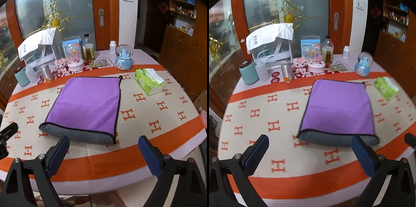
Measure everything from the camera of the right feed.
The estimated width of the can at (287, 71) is 5.1 cm.
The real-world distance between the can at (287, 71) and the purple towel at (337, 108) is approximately 29.4 cm.
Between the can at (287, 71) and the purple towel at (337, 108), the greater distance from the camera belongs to the can.
